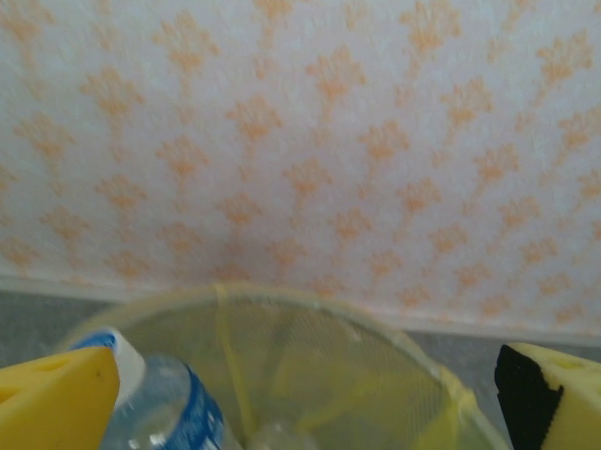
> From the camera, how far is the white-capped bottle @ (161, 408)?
~186 millimeters
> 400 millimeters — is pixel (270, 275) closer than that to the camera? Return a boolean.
false
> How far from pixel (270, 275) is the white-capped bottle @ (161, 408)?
~377 millimeters
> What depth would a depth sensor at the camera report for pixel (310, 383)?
~288 millimeters
